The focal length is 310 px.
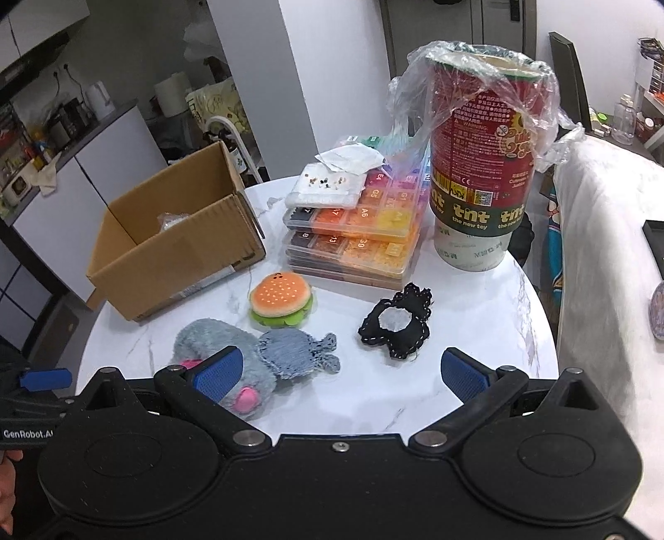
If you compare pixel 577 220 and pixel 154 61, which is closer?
pixel 577 220

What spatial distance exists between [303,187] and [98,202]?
1595 mm

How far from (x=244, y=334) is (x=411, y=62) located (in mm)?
280

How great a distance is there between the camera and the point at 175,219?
0.374m

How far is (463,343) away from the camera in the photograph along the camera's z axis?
25.2cm

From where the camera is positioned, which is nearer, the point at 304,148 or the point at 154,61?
the point at 304,148

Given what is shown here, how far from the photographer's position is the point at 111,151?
1231 millimetres

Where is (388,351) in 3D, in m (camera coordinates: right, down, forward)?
(0.040, 0.067, 0.261)

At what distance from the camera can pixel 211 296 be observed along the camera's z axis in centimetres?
33.4

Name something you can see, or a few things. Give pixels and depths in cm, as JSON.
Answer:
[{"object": "bag-wrapped tub", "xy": [482, 166], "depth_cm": 20.4}]

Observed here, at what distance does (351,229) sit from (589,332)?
0.667 metres

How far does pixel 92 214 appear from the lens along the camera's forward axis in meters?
1.228

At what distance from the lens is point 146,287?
0.291m

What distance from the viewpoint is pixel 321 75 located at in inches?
34.00

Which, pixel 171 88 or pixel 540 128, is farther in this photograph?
pixel 171 88

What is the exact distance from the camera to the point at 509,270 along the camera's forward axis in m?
0.290

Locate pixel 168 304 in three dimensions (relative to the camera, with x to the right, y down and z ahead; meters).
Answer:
(-0.207, 0.036, 0.329)

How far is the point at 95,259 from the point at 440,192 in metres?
0.379
